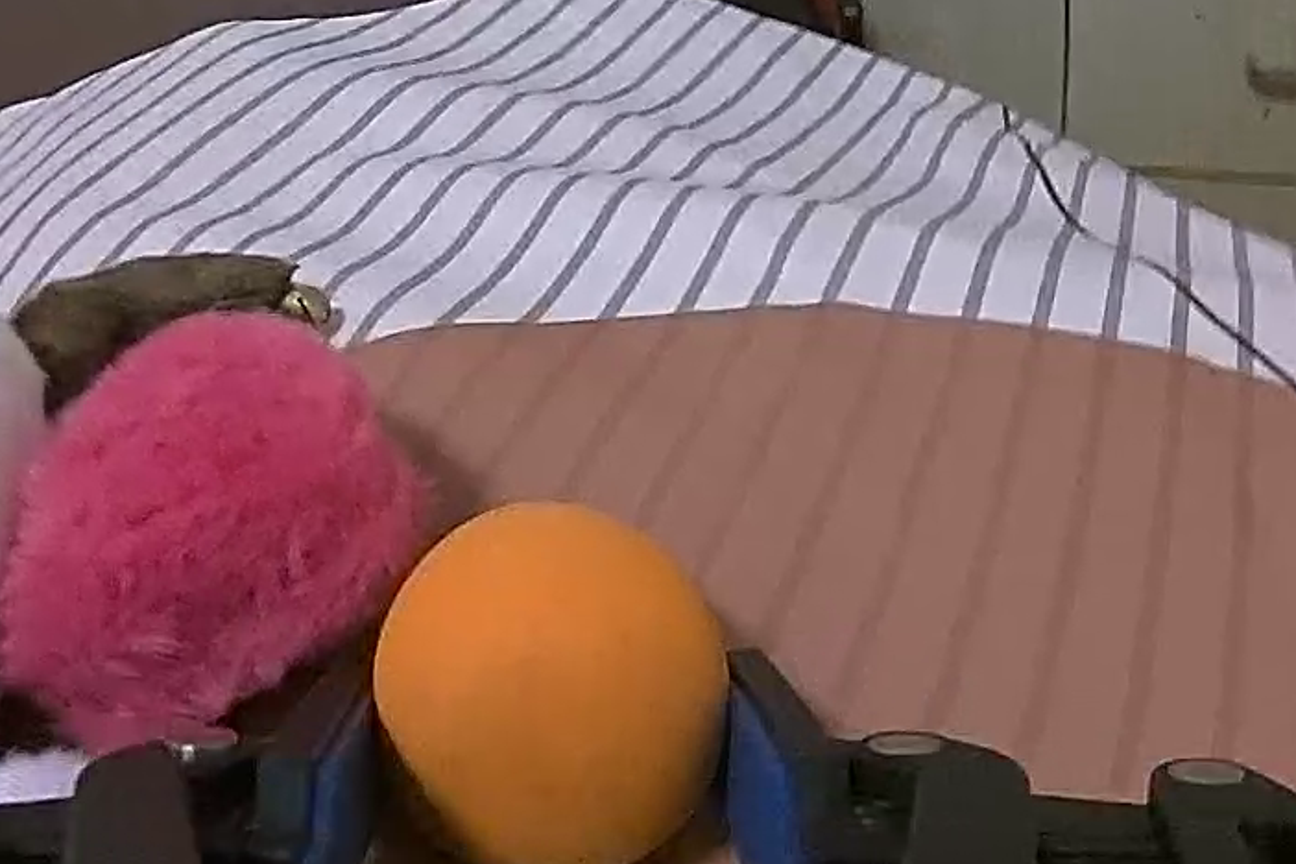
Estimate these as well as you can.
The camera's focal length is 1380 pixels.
**What does the orange ball measure across?**
~3.4 centimetres

